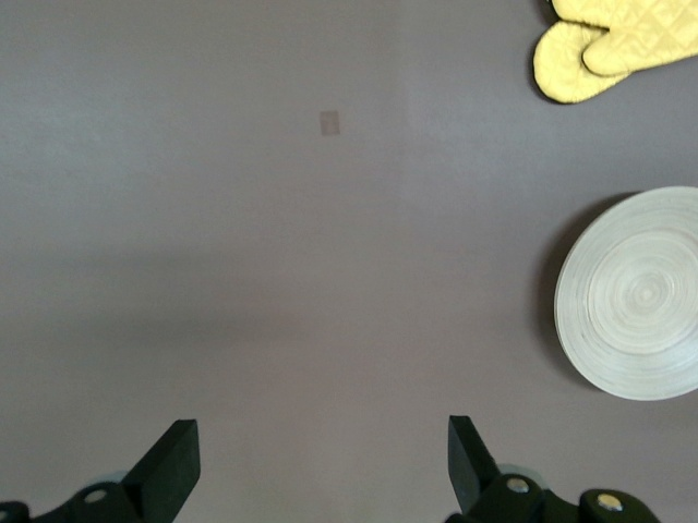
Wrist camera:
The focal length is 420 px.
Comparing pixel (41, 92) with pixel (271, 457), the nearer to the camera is pixel (41, 92).
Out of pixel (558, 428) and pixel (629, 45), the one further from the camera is pixel (558, 428).
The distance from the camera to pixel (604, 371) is 0.60 meters.
